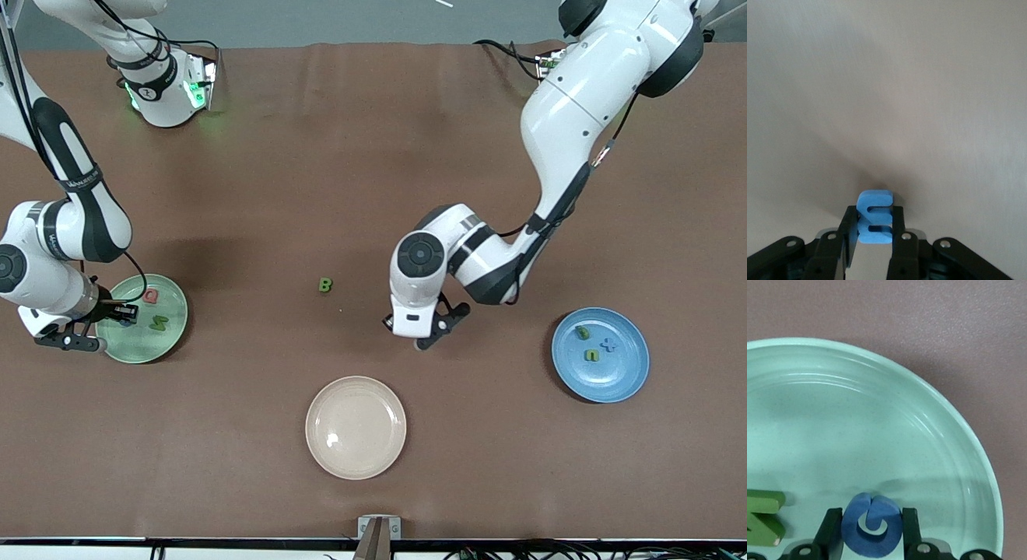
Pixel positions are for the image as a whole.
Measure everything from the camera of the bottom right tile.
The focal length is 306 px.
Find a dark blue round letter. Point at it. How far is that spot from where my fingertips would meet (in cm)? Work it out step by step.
Where the fingertips would meet: pixel (871, 525), depth ≈ 16.4 cm
Dark blue round letter: pixel (870, 526), depth ≈ 14.7 cm
Forward = object depth - fingertip depth = 14.7 - 16.4 = -1.7 cm
Right of the fingertips ≈ 0.1 cm
Down from the fingertips ≈ -0.6 cm
Total distance = √(forward² + right² + down²) = √((-1.7)² + 0.1² + (-0.6)²) = 1.8 cm
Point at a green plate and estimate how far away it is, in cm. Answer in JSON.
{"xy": [968, 451], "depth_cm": 14.4}
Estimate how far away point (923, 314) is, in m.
0.154
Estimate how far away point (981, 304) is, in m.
0.153
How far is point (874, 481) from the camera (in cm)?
16.6
